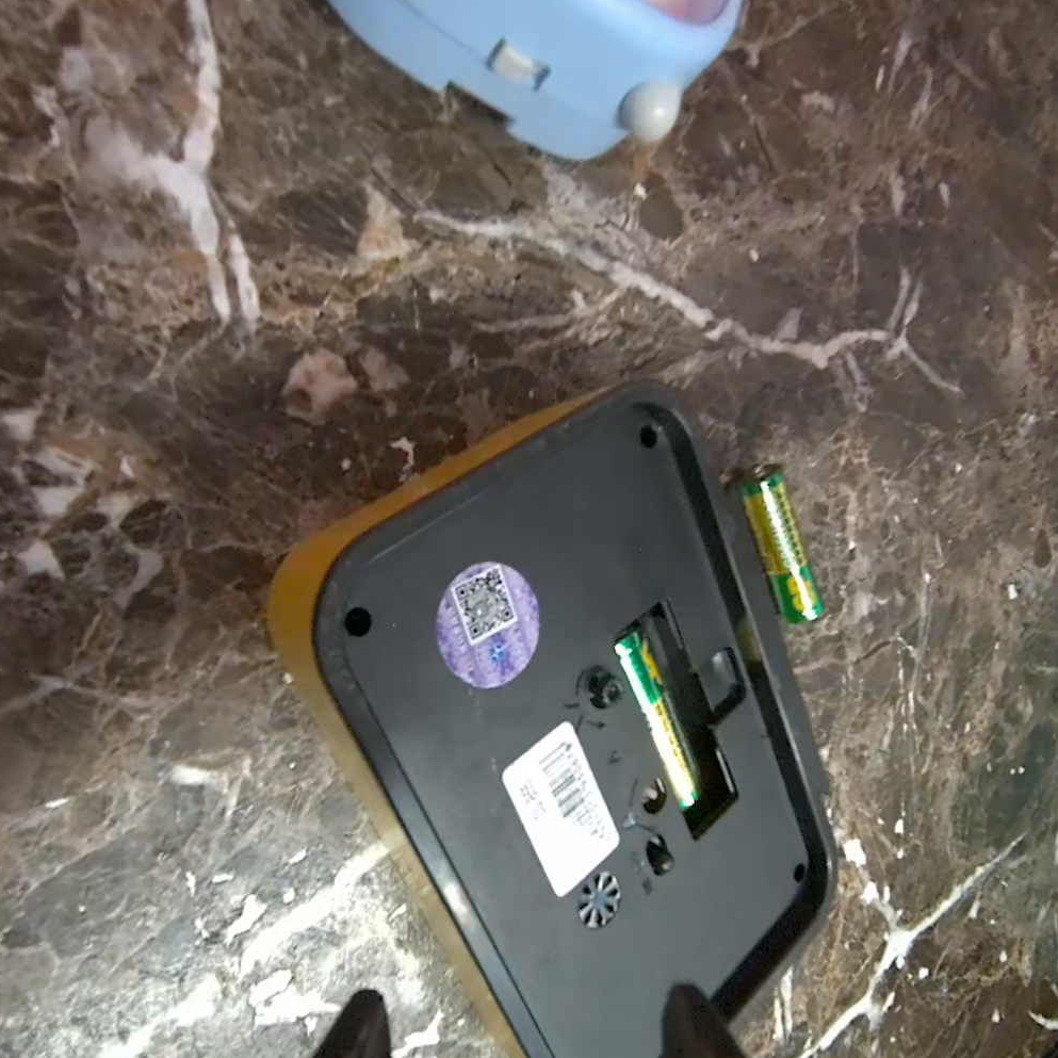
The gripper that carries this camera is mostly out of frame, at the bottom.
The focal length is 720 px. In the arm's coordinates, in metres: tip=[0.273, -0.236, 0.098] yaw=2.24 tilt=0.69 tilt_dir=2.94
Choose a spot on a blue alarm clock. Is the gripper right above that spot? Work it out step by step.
Blue alarm clock: at (585, 67)
Going straight down, the gripper lands at: (329, 840)
Offset right in the picture ≈ 0.040 m
Offset up in the picture ≈ 0.151 m
Picture right, in the arm's axes = (cos(yaw), sin(yaw)) = (cos(2.24), sin(2.24)) = (-0.620, 0.784)
Picture up, in the arm's axes = (-sin(yaw), cos(yaw)) = (-0.784, -0.620)
Move = offset right × picture right + offset up × picture up = 0.040 × (-0.620, 0.784) + 0.151 × (-0.784, -0.620) = (-0.143, -0.062) m
Goal = tip + move = (0.273, -0.236) + (-0.143, -0.062) = (0.130, -0.298) m
Length of the move = √((-0.143)² + (-0.062)²) = 0.156 m
Lined up (within 0.02 m)? 0.156 ≥ 0.02, so no
